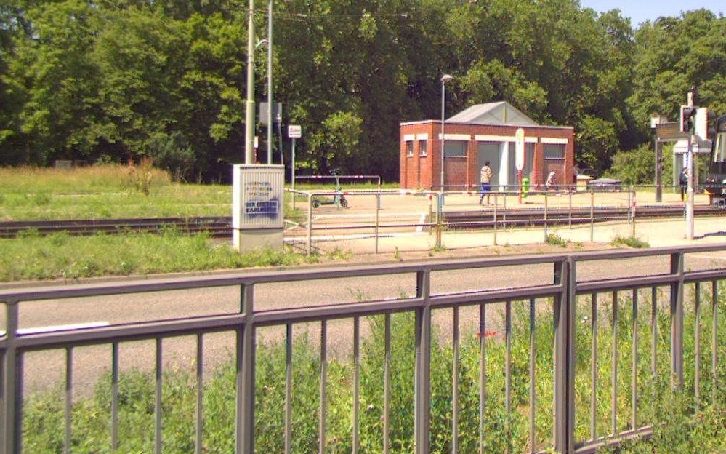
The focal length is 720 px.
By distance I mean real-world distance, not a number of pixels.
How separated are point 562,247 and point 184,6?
53775 millimetres

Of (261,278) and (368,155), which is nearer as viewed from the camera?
(261,278)

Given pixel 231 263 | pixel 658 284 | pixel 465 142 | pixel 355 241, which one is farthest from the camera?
pixel 465 142

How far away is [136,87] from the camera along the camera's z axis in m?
49.2

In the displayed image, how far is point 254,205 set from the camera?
11.6 m

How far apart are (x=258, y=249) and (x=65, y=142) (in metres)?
55.9

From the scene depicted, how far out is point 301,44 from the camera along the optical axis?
53922mm

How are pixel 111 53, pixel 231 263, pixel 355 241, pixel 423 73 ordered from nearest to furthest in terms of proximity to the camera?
pixel 231 263
pixel 355 241
pixel 111 53
pixel 423 73

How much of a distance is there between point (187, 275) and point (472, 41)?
65.9 meters

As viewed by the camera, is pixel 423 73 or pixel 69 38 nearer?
pixel 69 38

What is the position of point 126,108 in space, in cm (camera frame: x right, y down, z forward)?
(-1537, -745, 4774)

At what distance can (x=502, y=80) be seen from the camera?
7024 centimetres

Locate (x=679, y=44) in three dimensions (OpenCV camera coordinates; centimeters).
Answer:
(2820, -1552, 6051)

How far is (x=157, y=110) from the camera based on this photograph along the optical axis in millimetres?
49735

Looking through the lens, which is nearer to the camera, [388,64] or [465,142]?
[465,142]

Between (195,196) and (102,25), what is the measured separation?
2954cm

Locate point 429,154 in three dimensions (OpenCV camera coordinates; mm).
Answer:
(3039, -3151, 32263)

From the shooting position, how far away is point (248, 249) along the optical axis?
11.4 m

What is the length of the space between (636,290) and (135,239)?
7.51 metres

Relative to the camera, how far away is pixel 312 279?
10.2 m

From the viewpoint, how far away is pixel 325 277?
33.7 ft

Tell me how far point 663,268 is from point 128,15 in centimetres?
4502

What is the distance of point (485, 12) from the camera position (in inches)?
2674
